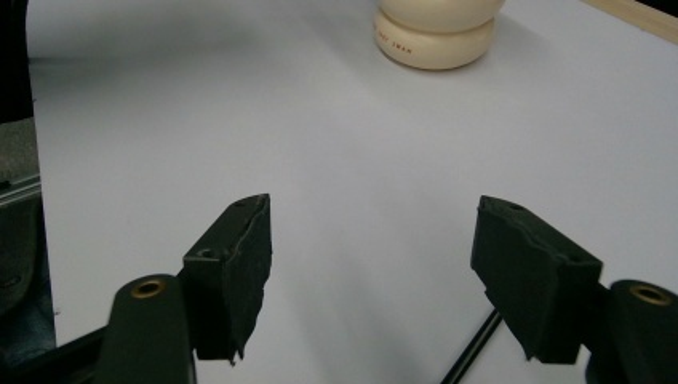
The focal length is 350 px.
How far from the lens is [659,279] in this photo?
17.7cm

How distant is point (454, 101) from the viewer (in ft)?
0.87

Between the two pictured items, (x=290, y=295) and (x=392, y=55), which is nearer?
(x=290, y=295)

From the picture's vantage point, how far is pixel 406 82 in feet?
0.93

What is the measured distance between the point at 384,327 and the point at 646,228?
0.526 feet

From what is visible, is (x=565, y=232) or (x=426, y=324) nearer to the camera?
(x=426, y=324)

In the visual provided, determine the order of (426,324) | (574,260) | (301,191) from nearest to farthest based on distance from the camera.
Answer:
(574,260) → (426,324) → (301,191)

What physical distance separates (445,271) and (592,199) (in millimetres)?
105

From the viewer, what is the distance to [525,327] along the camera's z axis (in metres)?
0.08

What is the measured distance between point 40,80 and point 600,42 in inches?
19.45

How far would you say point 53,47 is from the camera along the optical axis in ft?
1.09

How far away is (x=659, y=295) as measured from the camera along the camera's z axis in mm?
64

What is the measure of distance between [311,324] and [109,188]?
0.17 m

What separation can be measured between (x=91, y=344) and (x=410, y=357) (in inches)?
5.39

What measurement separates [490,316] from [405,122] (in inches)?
5.62

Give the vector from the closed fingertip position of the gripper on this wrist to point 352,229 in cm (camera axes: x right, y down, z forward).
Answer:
(-0.1, 1.6, 9.2)

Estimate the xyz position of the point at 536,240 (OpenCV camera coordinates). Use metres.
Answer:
(0.044, 0.011, 0.077)

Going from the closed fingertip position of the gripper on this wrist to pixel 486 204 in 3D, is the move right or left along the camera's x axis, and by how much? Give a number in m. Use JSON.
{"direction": "right", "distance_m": 0.033}

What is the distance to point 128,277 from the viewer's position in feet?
0.63

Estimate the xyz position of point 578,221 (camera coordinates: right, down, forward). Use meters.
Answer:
(0.138, 0.017, 0.199)

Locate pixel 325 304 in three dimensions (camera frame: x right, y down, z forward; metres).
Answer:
(-0.007, 0.058, 0.179)

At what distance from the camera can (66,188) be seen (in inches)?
9.13

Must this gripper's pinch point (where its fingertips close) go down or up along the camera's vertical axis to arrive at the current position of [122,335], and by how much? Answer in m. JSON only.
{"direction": "down", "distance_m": 0.016}

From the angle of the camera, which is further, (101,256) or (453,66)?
(453,66)

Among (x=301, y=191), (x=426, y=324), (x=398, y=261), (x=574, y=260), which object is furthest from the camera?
(x=301, y=191)

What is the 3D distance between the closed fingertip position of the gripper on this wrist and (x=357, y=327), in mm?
84

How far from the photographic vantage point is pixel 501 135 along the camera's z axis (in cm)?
24.2
